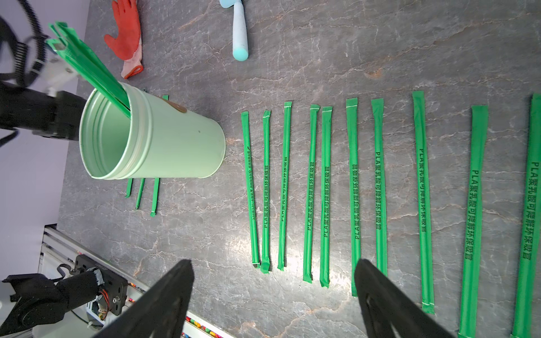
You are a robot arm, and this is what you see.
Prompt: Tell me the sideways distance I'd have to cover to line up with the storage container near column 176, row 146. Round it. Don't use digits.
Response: thirteen centimetres left

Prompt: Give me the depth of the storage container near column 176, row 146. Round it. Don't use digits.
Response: twenty-four centimetres

